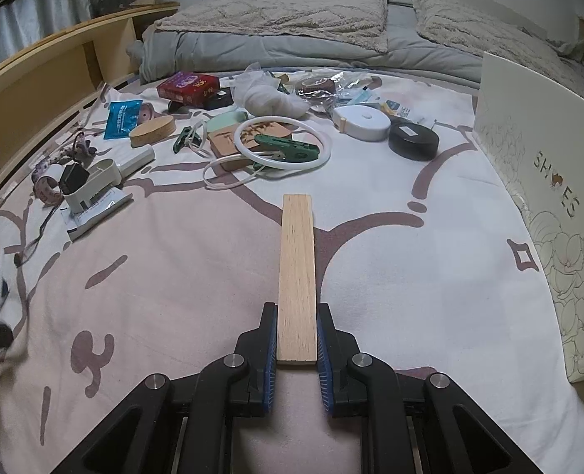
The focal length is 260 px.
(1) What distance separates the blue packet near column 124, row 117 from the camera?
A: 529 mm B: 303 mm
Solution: B
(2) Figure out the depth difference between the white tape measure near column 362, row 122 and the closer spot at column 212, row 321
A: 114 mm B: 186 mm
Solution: A
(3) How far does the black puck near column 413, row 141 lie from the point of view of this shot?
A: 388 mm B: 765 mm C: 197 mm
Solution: C
